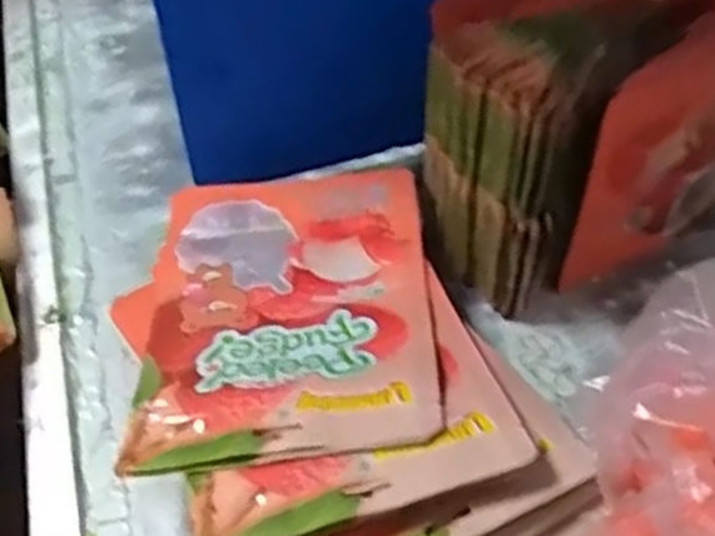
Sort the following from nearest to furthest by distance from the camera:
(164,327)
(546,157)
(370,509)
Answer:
1. (370,509)
2. (546,157)
3. (164,327)

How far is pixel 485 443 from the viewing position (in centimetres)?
41.1

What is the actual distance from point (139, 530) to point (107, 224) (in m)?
0.244

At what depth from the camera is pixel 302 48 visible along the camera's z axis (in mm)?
613

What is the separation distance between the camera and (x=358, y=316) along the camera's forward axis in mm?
503

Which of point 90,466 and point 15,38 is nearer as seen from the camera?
point 90,466

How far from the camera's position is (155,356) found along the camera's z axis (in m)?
0.491

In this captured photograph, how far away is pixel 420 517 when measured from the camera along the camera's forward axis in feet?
1.325

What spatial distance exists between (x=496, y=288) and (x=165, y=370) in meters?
0.201

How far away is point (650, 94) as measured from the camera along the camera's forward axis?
0.459 meters

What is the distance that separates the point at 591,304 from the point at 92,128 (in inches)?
16.47

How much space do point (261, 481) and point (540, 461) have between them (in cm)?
13.0

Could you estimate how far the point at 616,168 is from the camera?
0.484m

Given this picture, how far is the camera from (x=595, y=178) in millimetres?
482

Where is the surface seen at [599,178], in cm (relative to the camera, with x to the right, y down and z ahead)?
(13.2, -4.9, 48.5)

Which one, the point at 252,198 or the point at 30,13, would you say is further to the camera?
the point at 30,13

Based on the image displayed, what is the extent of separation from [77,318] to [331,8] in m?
0.268

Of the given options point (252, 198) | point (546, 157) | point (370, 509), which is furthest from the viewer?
point (252, 198)

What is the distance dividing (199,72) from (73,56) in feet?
0.945

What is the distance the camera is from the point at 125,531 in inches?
18.25

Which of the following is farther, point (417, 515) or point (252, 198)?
point (252, 198)

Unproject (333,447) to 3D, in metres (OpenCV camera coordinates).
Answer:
(-0.011, 0.084, 0.416)

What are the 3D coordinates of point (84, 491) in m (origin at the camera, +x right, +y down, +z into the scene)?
(-0.146, 0.119, 0.480)
